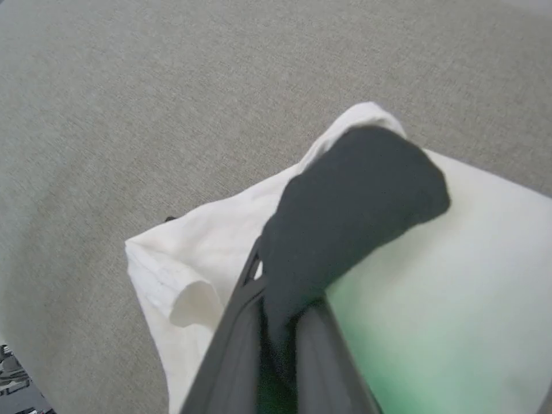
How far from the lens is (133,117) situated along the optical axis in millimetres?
227

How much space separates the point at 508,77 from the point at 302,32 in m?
0.15

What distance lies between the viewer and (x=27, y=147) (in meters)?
0.24

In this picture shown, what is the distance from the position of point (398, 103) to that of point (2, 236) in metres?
0.32

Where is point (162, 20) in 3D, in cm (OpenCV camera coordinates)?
(-10.9, -17.7, 26.7)

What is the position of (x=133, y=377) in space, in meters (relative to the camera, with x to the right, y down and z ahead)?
(-0.089, 0.106, 0.175)

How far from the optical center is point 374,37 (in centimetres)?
21.6

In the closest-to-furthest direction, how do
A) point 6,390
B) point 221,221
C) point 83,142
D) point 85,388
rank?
1. point 221,221
2. point 85,388
3. point 83,142
4. point 6,390

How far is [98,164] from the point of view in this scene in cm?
21.9

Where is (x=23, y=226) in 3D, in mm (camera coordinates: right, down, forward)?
(-199, 15, 220)

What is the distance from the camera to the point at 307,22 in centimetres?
23.0

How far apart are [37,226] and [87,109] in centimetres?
10.3

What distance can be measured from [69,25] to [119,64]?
10.5 cm

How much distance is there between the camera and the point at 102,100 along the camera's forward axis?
239 millimetres

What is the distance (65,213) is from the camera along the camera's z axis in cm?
21.3

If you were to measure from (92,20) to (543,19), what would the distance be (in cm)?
40.9

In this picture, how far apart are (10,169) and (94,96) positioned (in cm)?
9.6

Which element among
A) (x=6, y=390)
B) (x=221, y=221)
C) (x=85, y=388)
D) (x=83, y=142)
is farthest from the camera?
(x=6, y=390)

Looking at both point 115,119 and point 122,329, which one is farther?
point 115,119

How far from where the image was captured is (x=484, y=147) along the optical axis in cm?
17.6

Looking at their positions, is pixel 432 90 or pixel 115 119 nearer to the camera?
pixel 432 90

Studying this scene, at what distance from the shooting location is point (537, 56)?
19.9 cm

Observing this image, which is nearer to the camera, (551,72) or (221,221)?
(221,221)
